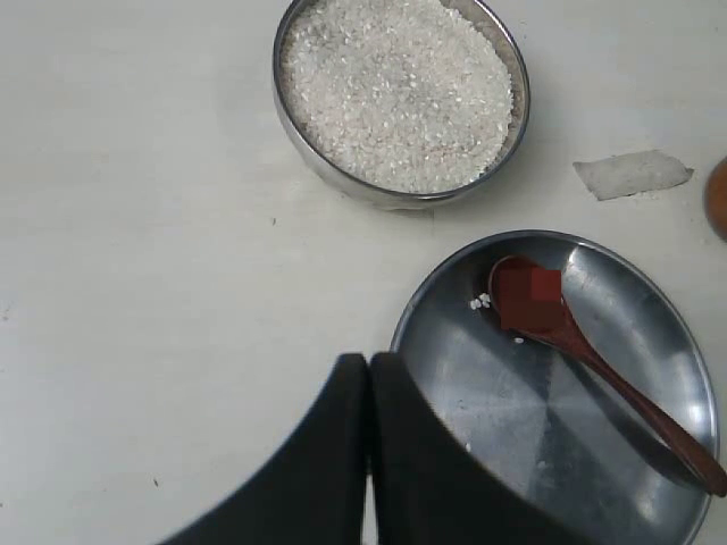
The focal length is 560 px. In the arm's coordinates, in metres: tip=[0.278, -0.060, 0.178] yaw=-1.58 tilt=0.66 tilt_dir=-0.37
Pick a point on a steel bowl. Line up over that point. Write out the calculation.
Steel bowl: at (400, 100)
Going straight down, the gripper lands at: (272, 393)
Gap right in the image ≈ 0.055 m
Gap up in the image ≈ 0.148 m
Image right, in the arm's axes = (cos(yaw), sin(yaw)) = (cos(-1.58), sin(-1.58)) = (-0.009, -1.000)
Image up, in the arm's axes = (-sin(yaw), cos(yaw)) = (1.000, -0.009)
Move = gap right × image right + gap up × image up = 0.055 × (-0.009, -1.000) + 0.148 × (1.000, -0.009) = (0.148, -0.056) m
New position = tip + move = (0.278, -0.060) + (0.148, -0.056) = (0.426, -0.116) m
Length of the move = √(0.148² + (-0.056)²) = 0.158 m
Lined up to begin with (within 0.02 m)? 0.158 ≥ 0.02, so no
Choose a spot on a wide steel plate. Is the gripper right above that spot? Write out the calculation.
Wide steel plate: at (511, 420)
Going straight down, the gripper lands at: (272, 393)
Gap right in the image ≈ 0.134 m
Gap up in the image ≈ -0.015 m
Image right, in the arm's axes = (cos(yaw), sin(yaw)) = (cos(-1.58), sin(-1.58)) = (-0.009, -1.000)
Image up, in the arm's axes = (-sin(yaw), cos(yaw)) = (1.000, -0.009)
Move = gap right × image right + gap up × image up = 0.134 × (-0.009, -1.000) + (-0.015) × (1.000, -0.009) = (-0.016, -0.134) m
New position = tip + move = (0.278, -0.060) + (-0.016, -0.134) = (0.262, -0.194) m
Length of the move = √((-0.016)² + (-0.134)²) = 0.135 m
Lined up (within 0.02 m)? 0.135 ≥ 0.02, so no
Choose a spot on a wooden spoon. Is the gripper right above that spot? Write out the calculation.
Wooden spoon: at (602, 368)
Going straight down, the gripper lands at: (272, 393)
Gap right in the image ≈ 0.183 m
Gap up in the image ≈ 0.014 m
Image right, in the arm's axes = (cos(yaw), sin(yaw)) = (cos(-1.58), sin(-1.58)) = (-0.009, -1.000)
Image up, in the arm's axes = (-sin(yaw), cos(yaw)) = (1.000, -0.009)
Move = gap right × image right + gap up × image up = 0.183 × (-0.009, -1.000) + 0.014 × (1.000, -0.009) = (0.012, -0.183) m
New position = tip + move = (0.278, -0.060) + (0.012, -0.183) = (0.290, -0.243) m
Length of the move = √(0.012² + (-0.183)²) = 0.183 m
Lined up (within 0.02 m)? 0.183 ≥ 0.02, so no
